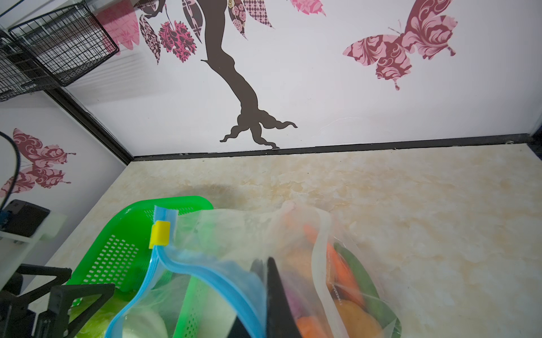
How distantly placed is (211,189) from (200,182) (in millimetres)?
56

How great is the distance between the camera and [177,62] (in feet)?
1.543

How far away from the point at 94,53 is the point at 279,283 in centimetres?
61.7

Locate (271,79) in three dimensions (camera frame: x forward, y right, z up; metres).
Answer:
(0.450, 0.020, 0.181)

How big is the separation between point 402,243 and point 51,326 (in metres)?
0.463

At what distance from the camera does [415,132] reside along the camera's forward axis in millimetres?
446

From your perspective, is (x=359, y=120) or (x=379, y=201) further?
(x=359, y=120)

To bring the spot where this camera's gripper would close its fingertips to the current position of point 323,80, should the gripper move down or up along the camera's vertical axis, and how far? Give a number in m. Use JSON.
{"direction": "up", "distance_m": 0.219}

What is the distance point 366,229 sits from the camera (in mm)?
343

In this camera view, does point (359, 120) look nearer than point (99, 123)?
Yes

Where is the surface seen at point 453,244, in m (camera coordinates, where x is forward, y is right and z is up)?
(0.293, 0.295, -0.121)

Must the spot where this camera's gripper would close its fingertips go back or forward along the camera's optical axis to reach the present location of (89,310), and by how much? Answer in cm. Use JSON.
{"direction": "forward", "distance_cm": 14.4}

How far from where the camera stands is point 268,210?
16.80 inches

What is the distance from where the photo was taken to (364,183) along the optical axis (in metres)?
0.401

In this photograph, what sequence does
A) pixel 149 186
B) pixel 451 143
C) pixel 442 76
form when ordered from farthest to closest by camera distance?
pixel 149 186
pixel 451 143
pixel 442 76

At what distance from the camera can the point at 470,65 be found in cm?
34.6

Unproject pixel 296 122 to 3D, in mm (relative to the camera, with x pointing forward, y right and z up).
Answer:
(510, 89, 97)

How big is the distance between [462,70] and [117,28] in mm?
724

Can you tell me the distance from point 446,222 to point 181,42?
61.4 cm

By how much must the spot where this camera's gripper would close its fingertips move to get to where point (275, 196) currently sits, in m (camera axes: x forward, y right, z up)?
(0.352, 0.030, -0.029)

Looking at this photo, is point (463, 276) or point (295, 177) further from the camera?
point (295, 177)

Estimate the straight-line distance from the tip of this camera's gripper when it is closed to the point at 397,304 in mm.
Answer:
294

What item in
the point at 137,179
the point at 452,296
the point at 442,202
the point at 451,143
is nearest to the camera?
the point at 452,296

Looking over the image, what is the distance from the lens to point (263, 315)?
7.5cm

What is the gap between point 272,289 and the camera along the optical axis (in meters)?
0.074

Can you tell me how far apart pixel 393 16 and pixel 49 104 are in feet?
3.043

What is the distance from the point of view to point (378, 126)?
459 mm
